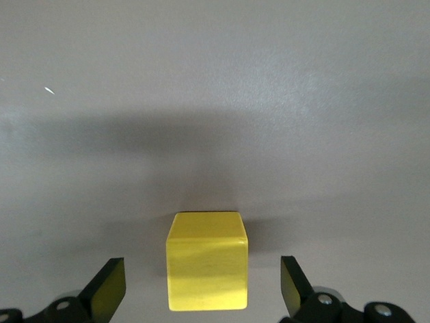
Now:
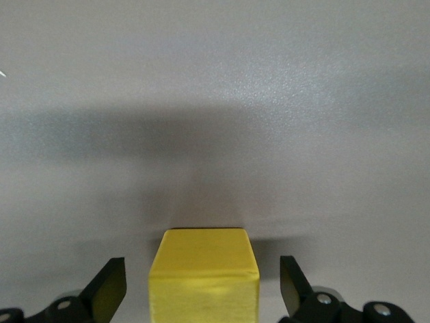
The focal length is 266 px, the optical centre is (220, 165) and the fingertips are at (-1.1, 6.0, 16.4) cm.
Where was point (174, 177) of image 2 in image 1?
[183, 171]
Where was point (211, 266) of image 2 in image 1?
[212, 235]
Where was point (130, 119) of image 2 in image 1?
[148, 124]
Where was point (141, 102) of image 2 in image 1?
[156, 110]
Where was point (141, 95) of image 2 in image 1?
[157, 104]
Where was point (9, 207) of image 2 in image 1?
[53, 194]
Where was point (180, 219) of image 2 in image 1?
[187, 204]
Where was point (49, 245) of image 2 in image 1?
[83, 225]
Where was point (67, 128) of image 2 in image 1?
[99, 132]
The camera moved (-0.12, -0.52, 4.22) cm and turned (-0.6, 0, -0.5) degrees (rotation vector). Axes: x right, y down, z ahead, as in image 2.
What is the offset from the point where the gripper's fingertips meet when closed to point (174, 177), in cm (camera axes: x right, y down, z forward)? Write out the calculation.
Match in image 1: (183, 171)
Lens distortion: small
With the camera's turn undone = (183, 171) rotated by (0.6, 0, 0.5) degrees = (183, 168)
Shift in x = 183 - 174 = 9 px, too small to triangulate
Estimated depth: about 15.4 cm
Right of the camera = (x - centre x) * depth / focal length = (174 - 220) * 15.4 / 266 = -2.7 cm
Down from the camera = (y - centre y) * depth / focal length = (177 - 165) * 15.4 / 266 = 0.7 cm
From the fingertips = (right, down, depth) - fingertips = (-2.7, 0.7, 15.4) - (-1.1, 6.0, 16.4) = (-1.6, -5.3, -1.0) cm
Between the fingers? no
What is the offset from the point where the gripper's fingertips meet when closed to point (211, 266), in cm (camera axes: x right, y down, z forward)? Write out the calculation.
Match in image 1: (212, 235)
Lens distortion: small
With the camera's turn undone = (212, 235) rotated by (0.6, 0, 0.5) degrees = (211, 232)
Shift in y = 232 - 266 = -34 px
Pixels from centre = 232 - 165 = 67 px
Depth = (focal length * move down - pixels from centre * move ahead) / shift = (266 * (-0.52) - 67 * 4.22) / (-34) = (-138.32 - 282.74) / (-34) = -421.06 / (-34) = 12.4 cm
Right of the camera = (x - centre x) * depth / focal length = (211 - 220) * 12.4 / 266 = -0.4 cm
Down from the camera = (y - centre y) * depth / focal length = (266 - 165) * 12.4 / 266 = 4.7 cm
From the fingertips = (right, down, depth) - fingertips = (-0.4, 4.7, 12.4) - (-1.1, 6.0, 16.4) = (0.7, -1.3, -4.0) cm
Between the fingers? maybe
